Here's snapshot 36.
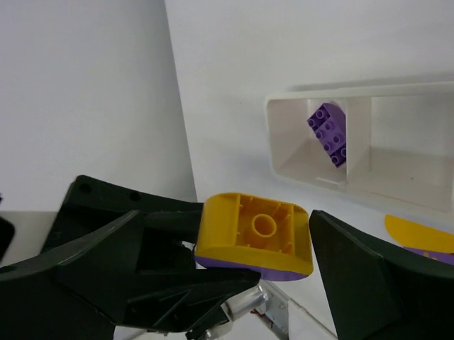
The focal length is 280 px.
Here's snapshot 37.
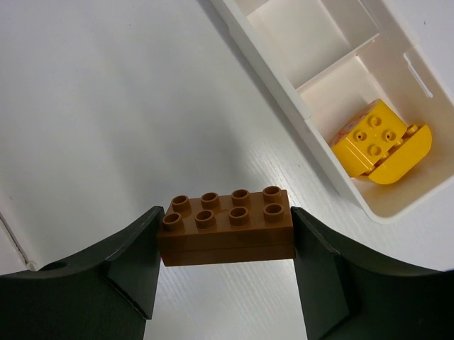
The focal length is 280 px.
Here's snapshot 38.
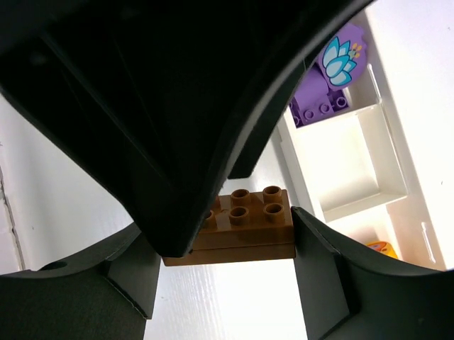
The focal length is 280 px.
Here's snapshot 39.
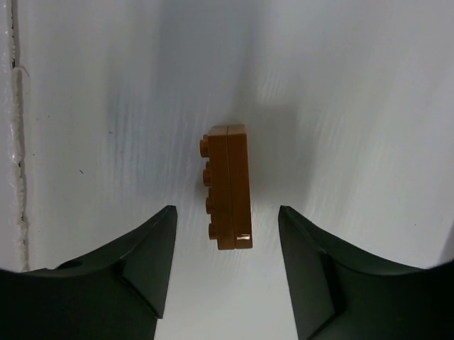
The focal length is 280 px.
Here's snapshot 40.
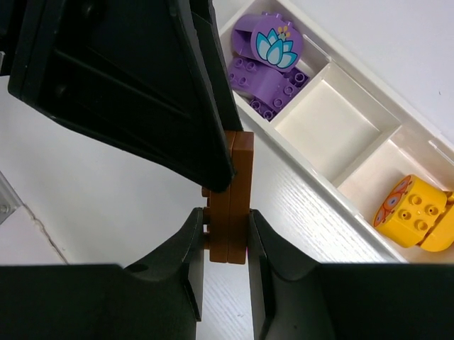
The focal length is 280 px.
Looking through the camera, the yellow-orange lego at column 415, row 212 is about 243 mm away.
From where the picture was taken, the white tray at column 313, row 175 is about 236 mm away.
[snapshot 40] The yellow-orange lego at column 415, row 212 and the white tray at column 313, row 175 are 98 mm apart.
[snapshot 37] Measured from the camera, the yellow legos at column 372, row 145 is 214 mm away.
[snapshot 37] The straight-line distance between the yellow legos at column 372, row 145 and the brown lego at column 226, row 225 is 150 mm.
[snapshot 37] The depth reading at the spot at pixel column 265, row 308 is 260 mm.
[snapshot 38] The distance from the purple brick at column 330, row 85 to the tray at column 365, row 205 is 115 mm.
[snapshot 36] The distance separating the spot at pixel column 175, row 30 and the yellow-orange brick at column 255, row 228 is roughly 542 mm.
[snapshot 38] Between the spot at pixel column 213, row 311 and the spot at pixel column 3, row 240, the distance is 214 mm.
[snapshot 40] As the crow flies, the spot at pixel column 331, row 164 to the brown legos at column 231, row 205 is 189 mm.
